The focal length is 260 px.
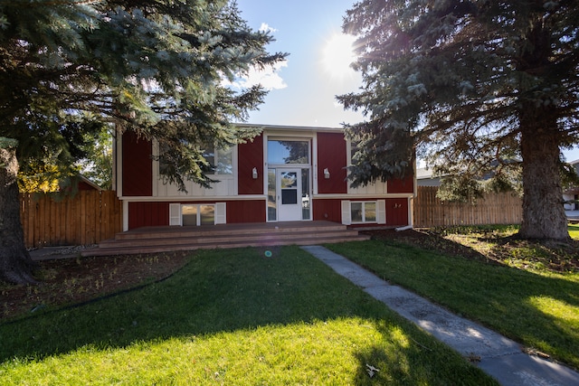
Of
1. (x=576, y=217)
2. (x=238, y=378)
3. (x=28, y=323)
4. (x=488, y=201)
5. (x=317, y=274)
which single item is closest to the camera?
(x=238, y=378)

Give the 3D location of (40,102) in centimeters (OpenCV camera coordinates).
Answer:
(-400, -145, 421)

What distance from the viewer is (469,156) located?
9023mm

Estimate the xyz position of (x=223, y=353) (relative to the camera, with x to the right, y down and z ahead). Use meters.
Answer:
(-0.60, 1.47, 2.39)

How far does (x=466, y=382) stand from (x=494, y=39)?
7.76 metres

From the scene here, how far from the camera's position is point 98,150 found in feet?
56.0

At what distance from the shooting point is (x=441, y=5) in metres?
5.25

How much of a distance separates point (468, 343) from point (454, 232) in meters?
8.94

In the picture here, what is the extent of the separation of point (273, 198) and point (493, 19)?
7.65m

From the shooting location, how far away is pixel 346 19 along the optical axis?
297 inches

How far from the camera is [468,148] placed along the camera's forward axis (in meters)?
8.76

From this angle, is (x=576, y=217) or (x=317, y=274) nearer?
(x=317, y=274)

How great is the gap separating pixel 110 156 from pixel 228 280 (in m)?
18.2

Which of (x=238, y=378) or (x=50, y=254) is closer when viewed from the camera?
(x=238, y=378)

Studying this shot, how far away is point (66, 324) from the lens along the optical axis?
3.00 m

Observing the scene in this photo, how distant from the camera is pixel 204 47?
352 cm

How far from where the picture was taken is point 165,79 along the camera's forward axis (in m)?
3.54

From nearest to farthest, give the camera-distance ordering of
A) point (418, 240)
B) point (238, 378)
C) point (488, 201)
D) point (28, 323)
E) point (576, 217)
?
1. point (238, 378)
2. point (28, 323)
3. point (418, 240)
4. point (488, 201)
5. point (576, 217)

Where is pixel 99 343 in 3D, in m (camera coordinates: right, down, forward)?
(-1.89, 1.50, 2.59)

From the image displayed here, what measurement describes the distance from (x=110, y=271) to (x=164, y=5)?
504 centimetres

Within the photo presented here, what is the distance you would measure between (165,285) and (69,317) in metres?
1.25

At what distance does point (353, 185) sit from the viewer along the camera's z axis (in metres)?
9.03

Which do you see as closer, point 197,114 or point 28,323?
point 28,323
